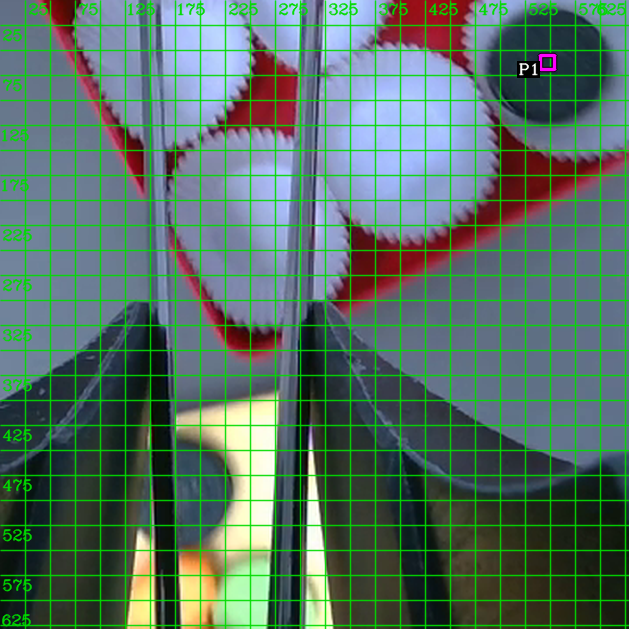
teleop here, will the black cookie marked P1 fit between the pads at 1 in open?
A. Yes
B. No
B
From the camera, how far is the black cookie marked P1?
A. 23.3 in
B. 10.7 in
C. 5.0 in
B
